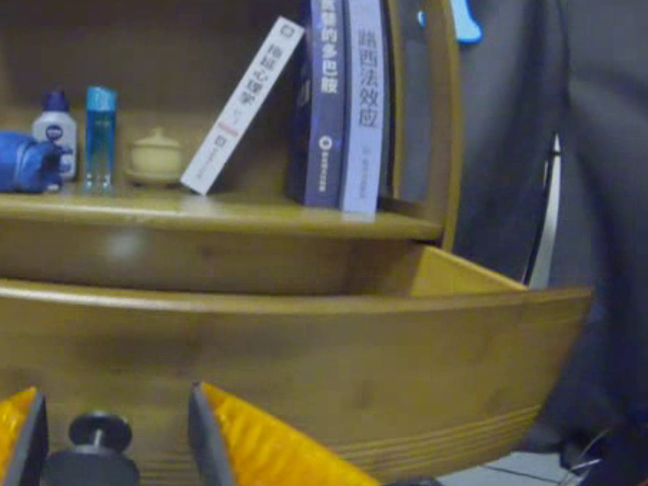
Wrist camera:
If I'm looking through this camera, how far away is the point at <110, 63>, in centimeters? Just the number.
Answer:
57.5
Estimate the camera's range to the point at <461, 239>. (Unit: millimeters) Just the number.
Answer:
927
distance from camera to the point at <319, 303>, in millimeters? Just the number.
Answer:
194
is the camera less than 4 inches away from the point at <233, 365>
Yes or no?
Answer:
No.
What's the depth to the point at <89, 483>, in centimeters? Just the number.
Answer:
13.5
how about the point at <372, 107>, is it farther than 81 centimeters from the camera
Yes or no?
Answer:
No.
